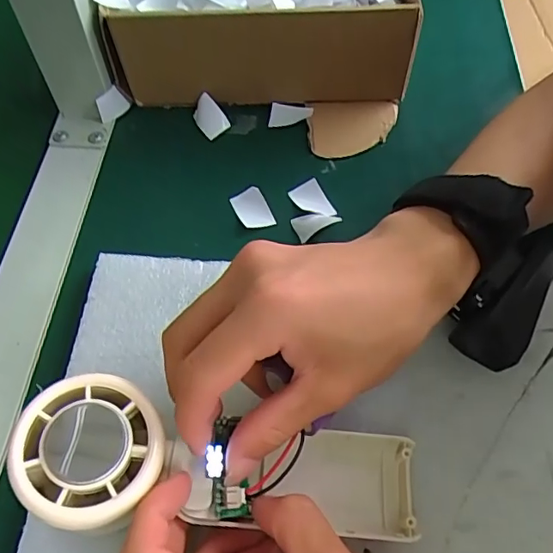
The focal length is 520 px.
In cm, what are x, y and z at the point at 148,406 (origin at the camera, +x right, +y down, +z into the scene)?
(-5.1, 5.2, 20.9)

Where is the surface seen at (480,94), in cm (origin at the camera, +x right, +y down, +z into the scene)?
(14.8, -13.2, 38.0)

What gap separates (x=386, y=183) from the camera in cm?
34.3

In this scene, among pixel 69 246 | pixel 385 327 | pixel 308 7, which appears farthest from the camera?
pixel 308 7

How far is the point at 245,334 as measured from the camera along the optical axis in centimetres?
18.1

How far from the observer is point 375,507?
0.23 meters

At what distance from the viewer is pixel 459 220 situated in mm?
230

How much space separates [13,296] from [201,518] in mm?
175

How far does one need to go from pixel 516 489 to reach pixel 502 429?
0.091 ft

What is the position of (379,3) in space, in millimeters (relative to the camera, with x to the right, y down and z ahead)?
(69, -181, 348)

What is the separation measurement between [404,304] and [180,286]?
13.5 centimetres

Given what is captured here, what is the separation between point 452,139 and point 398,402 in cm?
19.9

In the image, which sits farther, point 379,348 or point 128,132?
point 128,132

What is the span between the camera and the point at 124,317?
0.930 feet

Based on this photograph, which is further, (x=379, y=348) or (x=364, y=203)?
(x=364, y=203)

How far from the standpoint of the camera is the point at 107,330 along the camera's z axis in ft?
0.92

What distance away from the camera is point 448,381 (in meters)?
0.27

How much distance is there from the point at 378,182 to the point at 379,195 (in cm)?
1.2

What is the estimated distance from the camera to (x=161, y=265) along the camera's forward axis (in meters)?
0.30

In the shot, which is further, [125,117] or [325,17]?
[125,117]

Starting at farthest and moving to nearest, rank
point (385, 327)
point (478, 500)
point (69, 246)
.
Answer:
point (69, 246)
point (478, 500)
point (385, 327)

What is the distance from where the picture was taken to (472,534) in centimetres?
23.2

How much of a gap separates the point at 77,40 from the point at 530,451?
13.61 inches
